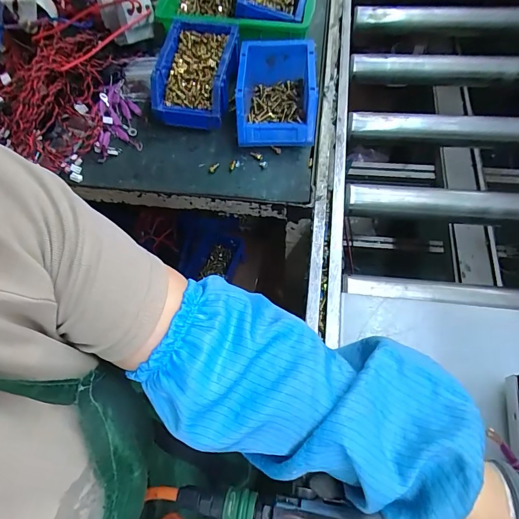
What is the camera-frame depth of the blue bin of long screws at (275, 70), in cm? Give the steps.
Opposite edges: (280, 40), (280, 147)
Physical size parallel to the image plane ≈ 15.6 cm
Size in pixels = 147 - 40 = 107 px
Focal length ≈ 370 px
Distance from the camera = focal length * physical size / size in pixels = 370 * 15.6 / 107 = 53.9 cm
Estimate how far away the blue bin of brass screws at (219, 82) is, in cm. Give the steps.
Opposite edges: (194, 22), (194, 129)
Physical size parallel to the image plane ≈ 16.5 cm
Size in pixels = 129 - 22 = 107 px
Distance from the camera = focal length * physical size / size in pixels = 370 * 16.5 / 107 = 57.1 cm
